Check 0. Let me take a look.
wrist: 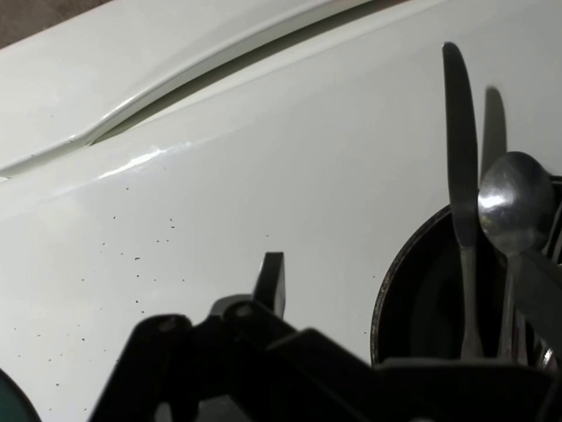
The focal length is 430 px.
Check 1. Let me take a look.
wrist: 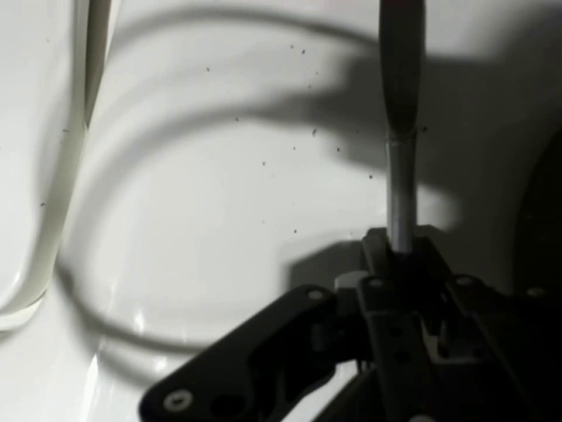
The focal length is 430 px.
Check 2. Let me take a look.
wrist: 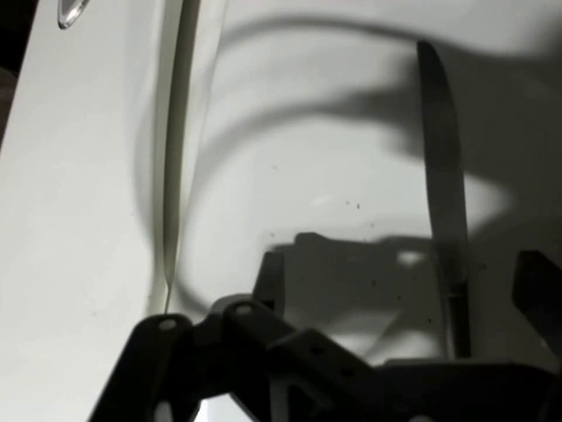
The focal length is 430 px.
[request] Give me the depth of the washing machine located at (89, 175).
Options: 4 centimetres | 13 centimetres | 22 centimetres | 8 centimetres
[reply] 22 centimetres
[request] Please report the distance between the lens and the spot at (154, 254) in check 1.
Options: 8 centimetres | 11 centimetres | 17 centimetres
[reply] 17 centimetres
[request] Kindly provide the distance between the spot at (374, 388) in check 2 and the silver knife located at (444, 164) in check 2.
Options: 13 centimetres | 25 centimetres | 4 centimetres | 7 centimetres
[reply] 13 centimetres
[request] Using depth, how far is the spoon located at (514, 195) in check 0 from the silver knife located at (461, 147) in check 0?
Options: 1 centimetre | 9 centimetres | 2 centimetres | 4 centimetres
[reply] 4 centimetres
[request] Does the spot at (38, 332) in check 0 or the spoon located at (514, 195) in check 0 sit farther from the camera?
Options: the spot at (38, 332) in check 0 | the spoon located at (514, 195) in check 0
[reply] the spot at (38, 332) in check 0
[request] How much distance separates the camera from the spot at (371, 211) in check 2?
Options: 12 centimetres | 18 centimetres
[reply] 18 centimetres
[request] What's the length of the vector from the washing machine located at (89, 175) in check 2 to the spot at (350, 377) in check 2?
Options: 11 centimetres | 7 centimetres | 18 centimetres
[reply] 18 centimetres
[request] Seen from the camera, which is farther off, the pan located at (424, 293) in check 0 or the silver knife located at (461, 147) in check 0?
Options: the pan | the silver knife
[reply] the pan
